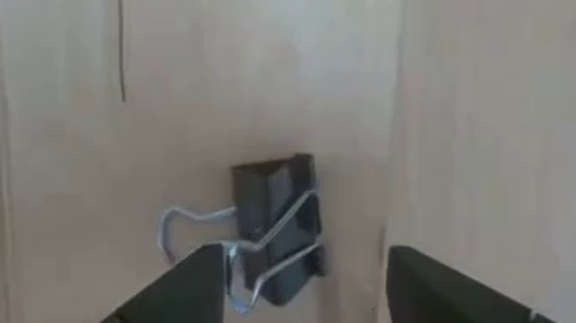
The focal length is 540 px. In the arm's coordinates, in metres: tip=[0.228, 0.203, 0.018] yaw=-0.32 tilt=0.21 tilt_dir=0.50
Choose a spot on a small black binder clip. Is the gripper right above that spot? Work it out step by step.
Small black binder clip: at (280, 231)
Where the gripper would land: (295, 233)
Gap right in the picture ≈ -0.004 m
Gap up in the picture ≈ 0.001 m
Picture right, in the arm's axes = (cos(yaw), sin(yaw)) = (cos(-0.32), sin(-0.32)) = (0.949, -0.315)
Picture up, in the arm's axes = (-sin(yaw), cos(yaw)) = (0.315, 0.949)
Move = gap right · picture right + gap up · picture up = -0.004 · (0.949, -0.315) + 0.001 · (0.315, 0.949) = (-0.003, 0.002) m
Goal = tip + move = (0.228, 0.203) + (-0.003, 0.002) = (0.225, 0.205) m
Length of the move = √((-0.003)² + 0.002²) = 0.004 m
Lined up (within 0.02 m)? 0.004 < 0.02, so yes
